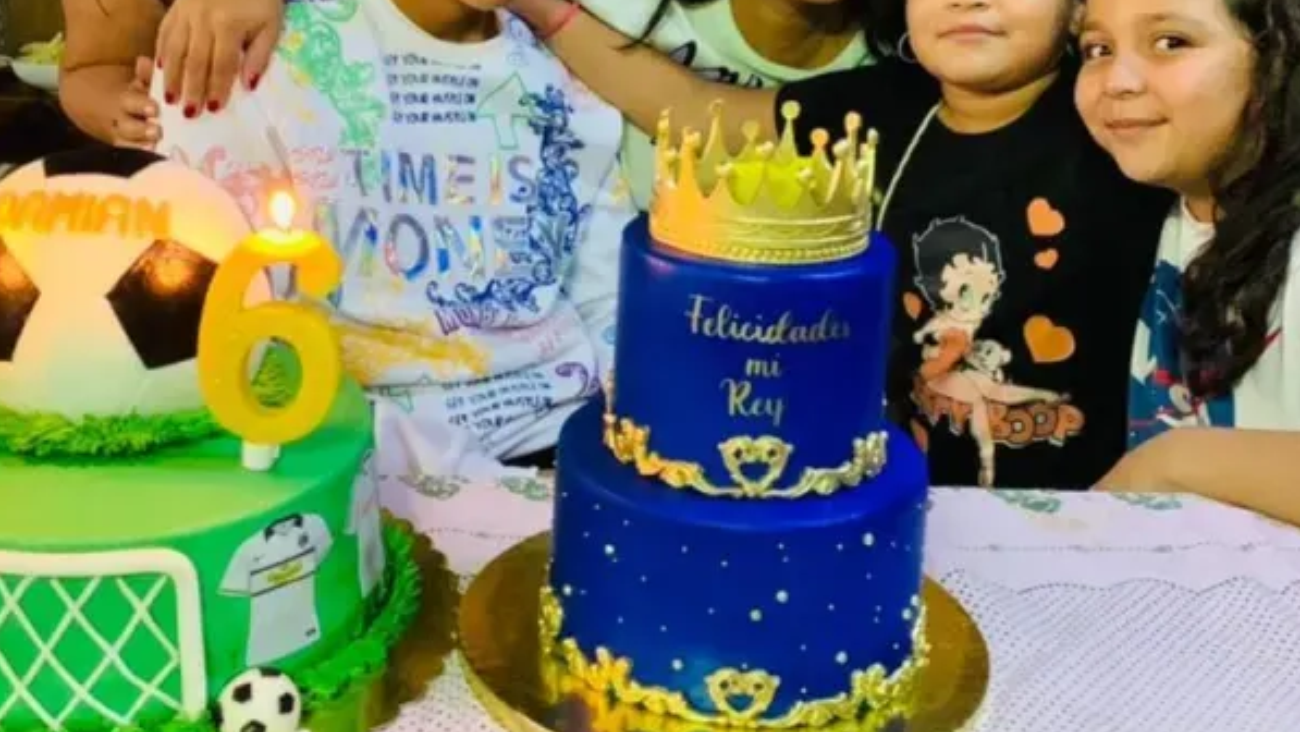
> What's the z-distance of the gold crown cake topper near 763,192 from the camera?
45.6 inches.
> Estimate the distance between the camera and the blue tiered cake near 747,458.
45.7 inches.
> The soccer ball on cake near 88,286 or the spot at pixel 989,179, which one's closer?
The soccer ball on cake near 88,286.
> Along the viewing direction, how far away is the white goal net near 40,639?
44.3 inches.
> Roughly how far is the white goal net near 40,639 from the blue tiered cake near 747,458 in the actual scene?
14.9 inches.
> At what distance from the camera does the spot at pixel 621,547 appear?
46.2 inches.
